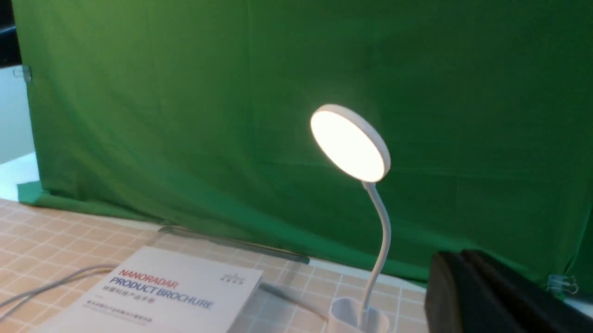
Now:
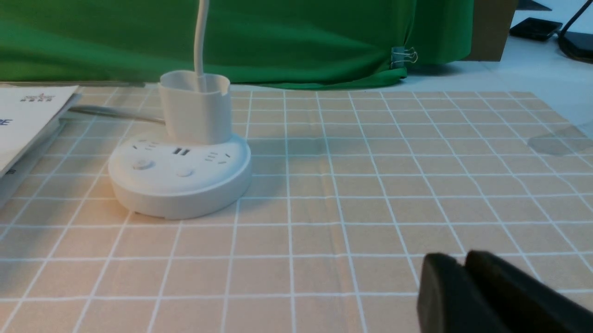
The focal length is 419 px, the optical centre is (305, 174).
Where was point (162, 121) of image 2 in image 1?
[322, 316]
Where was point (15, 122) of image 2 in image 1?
[216, 307]
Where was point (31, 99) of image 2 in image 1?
[228, 279]
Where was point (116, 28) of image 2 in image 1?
[297, 215]
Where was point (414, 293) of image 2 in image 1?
out of view
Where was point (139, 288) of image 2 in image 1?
out of view
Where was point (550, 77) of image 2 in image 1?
out of view
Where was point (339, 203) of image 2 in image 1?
out of view
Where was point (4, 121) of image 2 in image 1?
[208, 304]
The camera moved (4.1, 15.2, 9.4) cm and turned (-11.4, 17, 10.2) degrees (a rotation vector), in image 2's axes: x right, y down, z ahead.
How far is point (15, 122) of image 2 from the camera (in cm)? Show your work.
Match in image 1: (216, 307)
Lens distortion: small
Without the rotation = (216, 307) rotated by (11.4, -17, -10.2) degrees = (102, 254)
Shift in y = 254 - 122 = 132 px
Pixels from centre = 254 - 174 = 80 px
Depth = (focal length * move down - pixels from centre * move ahead) / shift = (419 * 15.2 - 80 * 9.4) / 132 = (6368.8 - 752) / 132 = 5616.8 / 132 = 42.6 cm
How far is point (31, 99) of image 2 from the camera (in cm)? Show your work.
Match in image 1: (228, 279)
Lens distortion: small
Without the rotation = (228, 279) rotated by (11.4, -17, -10.2) degrees = (108, 224)
Shift in y = 224 - 99 = 125 px
Pixels from centre = 224 - 174 = 50 px
Depth = (focal length * move down - pixels from centre * move ahead) / shift = (419 * 15.2 - 50 * 9.4) / 125 = (6368.8 - 470) / 125 = 5898.8 / 125 = 47.2 cm
